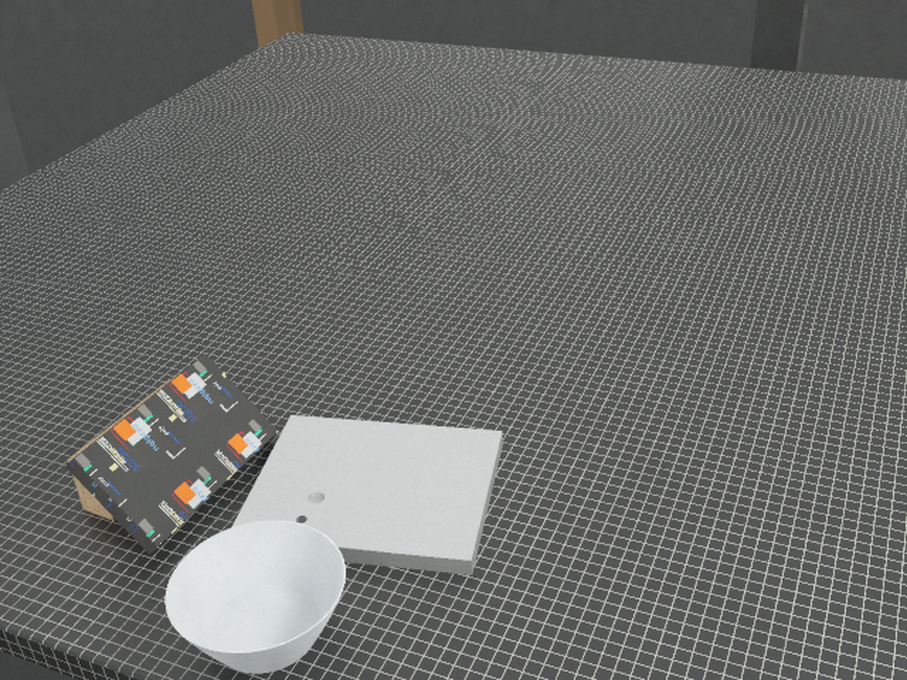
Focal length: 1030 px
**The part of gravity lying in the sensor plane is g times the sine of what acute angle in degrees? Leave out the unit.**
57

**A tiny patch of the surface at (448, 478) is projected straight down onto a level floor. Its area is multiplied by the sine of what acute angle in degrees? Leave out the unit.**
90

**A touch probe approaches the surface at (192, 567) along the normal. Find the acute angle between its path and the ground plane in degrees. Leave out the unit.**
23

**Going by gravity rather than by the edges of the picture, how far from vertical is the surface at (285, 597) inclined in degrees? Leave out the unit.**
90

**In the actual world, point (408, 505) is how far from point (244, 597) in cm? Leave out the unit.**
14

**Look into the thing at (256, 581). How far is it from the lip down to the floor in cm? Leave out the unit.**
4

